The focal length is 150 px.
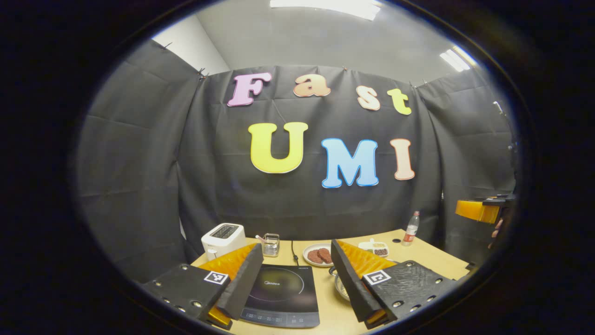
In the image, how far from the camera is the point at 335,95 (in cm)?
91.9

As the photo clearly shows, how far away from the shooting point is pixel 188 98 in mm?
839

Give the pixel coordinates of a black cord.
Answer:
(294, 251)

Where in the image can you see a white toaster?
[222,237]

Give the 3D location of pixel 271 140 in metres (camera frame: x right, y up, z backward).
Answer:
(-0.157, 0.213, -0.901)

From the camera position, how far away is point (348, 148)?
0.921 meters

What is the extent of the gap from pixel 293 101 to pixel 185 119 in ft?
2.822

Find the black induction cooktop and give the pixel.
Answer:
(281,296)

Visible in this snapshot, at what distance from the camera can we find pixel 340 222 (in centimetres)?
91.6

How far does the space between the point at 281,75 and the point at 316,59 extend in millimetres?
1057

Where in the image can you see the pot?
[339, 287]

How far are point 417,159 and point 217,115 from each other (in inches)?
63.98

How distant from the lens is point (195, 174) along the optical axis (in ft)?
2.865

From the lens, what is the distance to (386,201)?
3.047 feet

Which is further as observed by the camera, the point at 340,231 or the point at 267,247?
the point at 340,231

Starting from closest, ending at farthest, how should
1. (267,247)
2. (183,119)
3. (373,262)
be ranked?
(373,262) → (267,247) → (183,119)

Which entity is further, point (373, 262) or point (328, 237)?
point (328, 237)

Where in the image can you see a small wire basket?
(270, 244)

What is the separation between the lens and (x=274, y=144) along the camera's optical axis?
35.49 inches

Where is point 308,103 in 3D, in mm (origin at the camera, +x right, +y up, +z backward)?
(82, 518, -912)

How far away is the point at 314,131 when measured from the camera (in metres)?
0.912

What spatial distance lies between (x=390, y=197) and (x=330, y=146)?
0.629m
